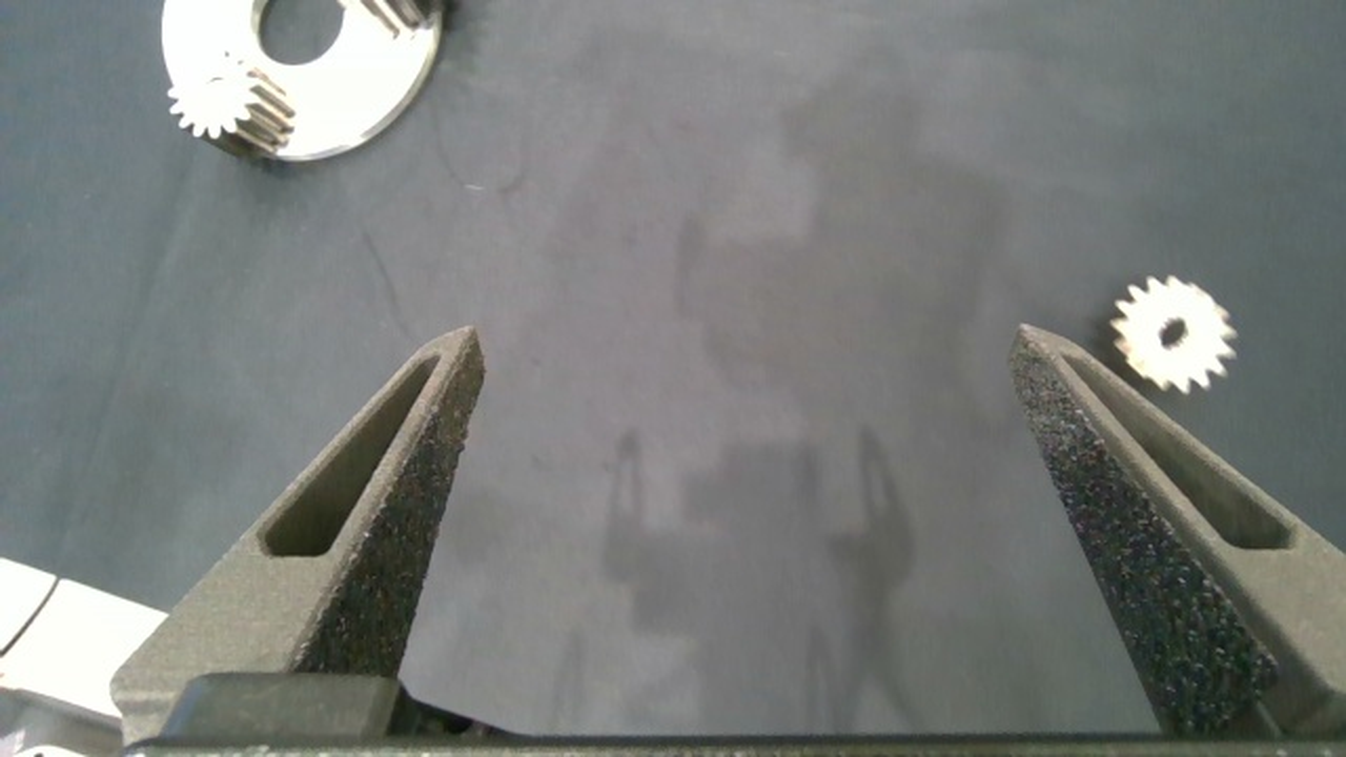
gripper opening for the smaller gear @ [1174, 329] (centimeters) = 5
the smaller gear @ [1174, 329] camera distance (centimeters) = 28
